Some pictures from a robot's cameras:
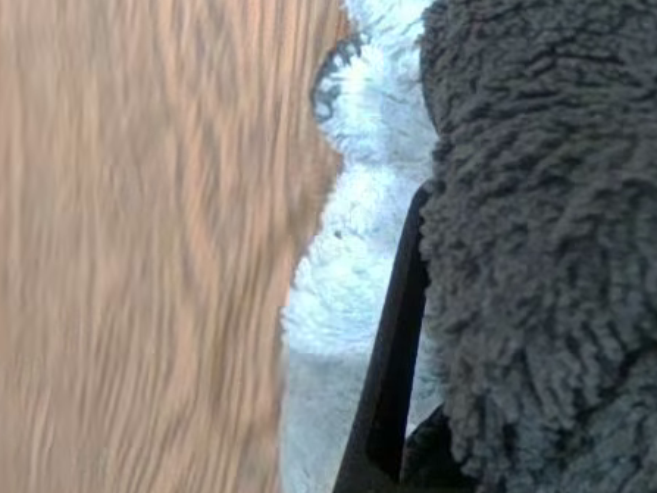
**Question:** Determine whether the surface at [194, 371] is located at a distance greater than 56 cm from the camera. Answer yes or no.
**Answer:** No.

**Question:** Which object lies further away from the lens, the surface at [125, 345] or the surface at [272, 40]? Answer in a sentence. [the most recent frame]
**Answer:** In terms of distance to the camera, between the surface at [125, 345] and the surface at [272, 40] the larger belongs to the surface at [125, 345].

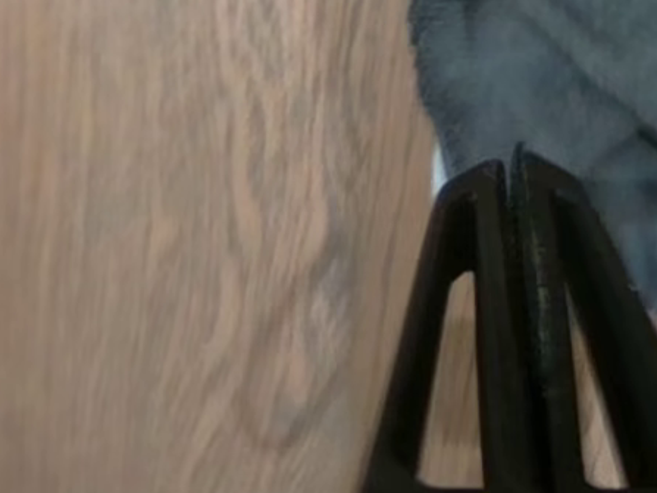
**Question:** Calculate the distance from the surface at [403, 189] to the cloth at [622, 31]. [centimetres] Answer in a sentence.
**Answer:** As the crow flies, the surface at [403, 189] to the cloth at [622, 31] is 12 cm.

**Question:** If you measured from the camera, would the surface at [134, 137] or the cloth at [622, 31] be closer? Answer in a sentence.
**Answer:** Checking the surface at [134, 137] against the cloth at [622, 31], the one with less depth is the cloth at [622, 31].

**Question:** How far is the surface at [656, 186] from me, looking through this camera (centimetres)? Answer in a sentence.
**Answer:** The distance from the camera to the surface at [656, 186] is 31 cm.

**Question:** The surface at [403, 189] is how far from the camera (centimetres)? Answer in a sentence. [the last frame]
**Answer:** Measured from the camera, the surface at [403, 189] is 36 cm away.

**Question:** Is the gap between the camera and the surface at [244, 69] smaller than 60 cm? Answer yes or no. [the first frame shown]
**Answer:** Yes.

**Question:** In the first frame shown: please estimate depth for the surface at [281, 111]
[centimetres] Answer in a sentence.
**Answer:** Relative to the camera, the surface at [281, 111] sits at a depth of 32 cm.

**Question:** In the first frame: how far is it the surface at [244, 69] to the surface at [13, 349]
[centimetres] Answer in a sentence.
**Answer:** The distance of the surface at [244, 69] from the surface at [13, 349] is about 15 cm.

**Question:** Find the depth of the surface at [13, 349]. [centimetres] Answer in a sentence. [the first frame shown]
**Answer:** The surface at [13, 349] appears at a camera distance of 38 cm.

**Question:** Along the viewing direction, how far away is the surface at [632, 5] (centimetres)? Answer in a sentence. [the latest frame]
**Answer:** As far as I can tell, the surface at [632, 5] is 27 cm from the camera.

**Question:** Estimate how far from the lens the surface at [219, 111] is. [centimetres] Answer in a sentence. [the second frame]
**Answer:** The surface at [219, 111] lies at roughly 38 cm from the camera.

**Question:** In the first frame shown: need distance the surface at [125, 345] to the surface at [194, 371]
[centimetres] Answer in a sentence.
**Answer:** A straight line from the surface at [125, 345] to the surface at [194, 371] would be 3 cm long.

